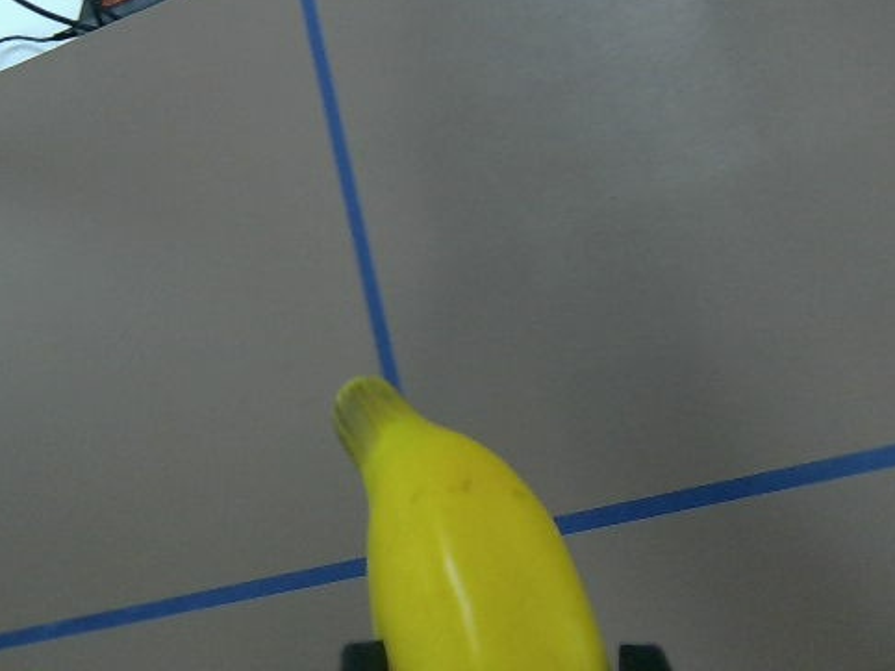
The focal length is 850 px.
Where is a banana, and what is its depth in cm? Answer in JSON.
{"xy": [475, 582], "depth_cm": 13.7}
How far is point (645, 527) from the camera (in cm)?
44.7
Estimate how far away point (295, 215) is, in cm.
54.7
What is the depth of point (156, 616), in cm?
52.9
